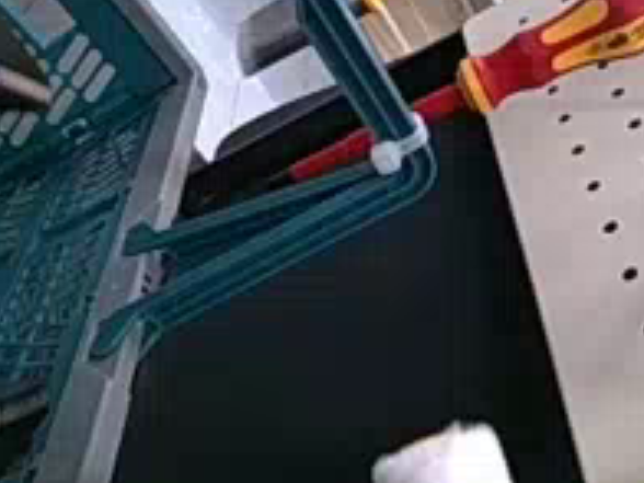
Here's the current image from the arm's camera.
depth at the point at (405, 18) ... 541.9 cm
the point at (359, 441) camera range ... 32.4 cm
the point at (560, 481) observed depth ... 25.8 cm
